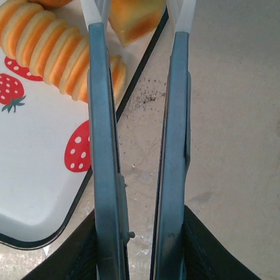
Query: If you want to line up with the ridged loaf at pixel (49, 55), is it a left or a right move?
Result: Confirmed: left.
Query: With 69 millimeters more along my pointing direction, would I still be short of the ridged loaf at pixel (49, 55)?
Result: Yes
